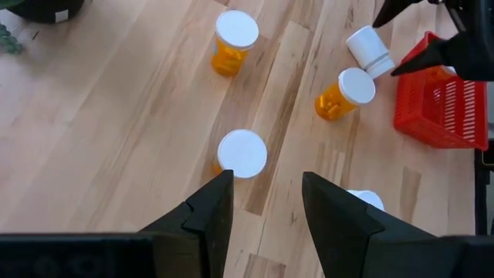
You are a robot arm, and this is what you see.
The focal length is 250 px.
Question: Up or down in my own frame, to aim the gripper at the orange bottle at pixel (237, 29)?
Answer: up

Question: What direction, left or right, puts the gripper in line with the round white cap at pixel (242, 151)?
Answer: left

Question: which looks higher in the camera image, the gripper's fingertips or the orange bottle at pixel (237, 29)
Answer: the orange bottle at pixel (237, 29)

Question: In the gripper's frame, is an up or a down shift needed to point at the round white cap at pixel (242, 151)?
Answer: down

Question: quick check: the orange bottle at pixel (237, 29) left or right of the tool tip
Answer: left

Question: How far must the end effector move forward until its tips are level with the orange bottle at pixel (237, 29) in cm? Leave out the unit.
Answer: 18.6

